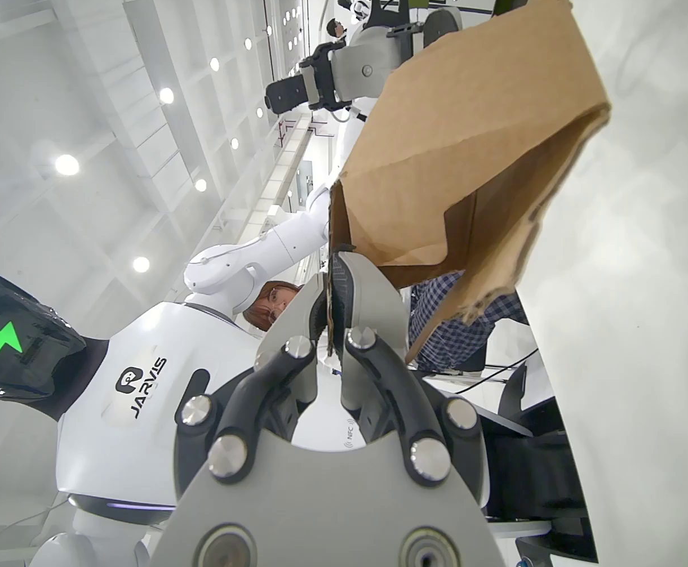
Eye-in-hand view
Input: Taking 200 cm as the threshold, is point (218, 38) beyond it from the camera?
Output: yes
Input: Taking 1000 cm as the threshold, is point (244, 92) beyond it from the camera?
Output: no
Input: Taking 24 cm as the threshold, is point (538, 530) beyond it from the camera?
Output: yes
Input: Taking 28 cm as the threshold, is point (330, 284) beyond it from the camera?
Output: no
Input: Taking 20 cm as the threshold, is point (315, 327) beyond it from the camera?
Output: no
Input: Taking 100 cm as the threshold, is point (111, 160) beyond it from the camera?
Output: yes
